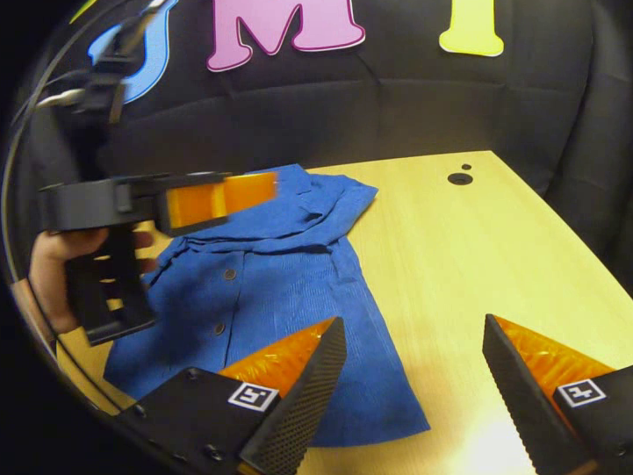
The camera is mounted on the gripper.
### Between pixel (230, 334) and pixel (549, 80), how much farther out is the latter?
approximately 7.9 centimeters

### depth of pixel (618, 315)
approximately 18.0 centimeters

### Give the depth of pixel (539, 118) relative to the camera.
approximately 50.2 centimeters

